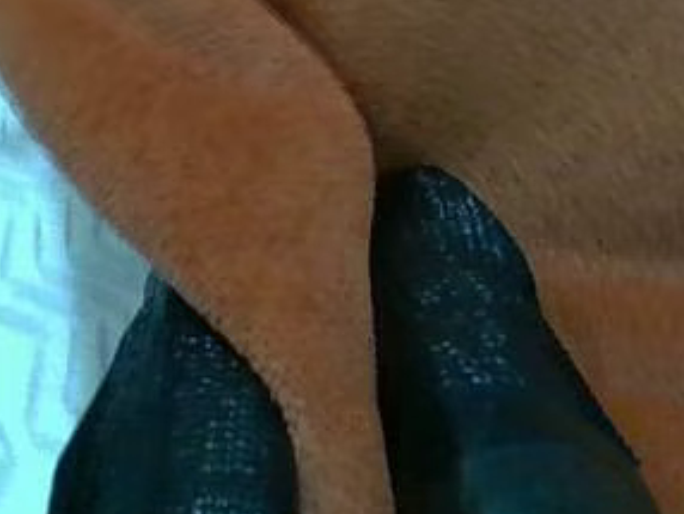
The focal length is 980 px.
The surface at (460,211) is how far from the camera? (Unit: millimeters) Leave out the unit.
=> 78
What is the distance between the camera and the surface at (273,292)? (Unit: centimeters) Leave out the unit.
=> 6.5
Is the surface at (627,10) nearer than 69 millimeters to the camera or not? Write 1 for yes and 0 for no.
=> 0
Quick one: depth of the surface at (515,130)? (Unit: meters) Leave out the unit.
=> 0.093
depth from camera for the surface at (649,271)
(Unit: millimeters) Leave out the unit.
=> 98
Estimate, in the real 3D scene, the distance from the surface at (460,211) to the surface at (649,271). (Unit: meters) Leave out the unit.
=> 0.029
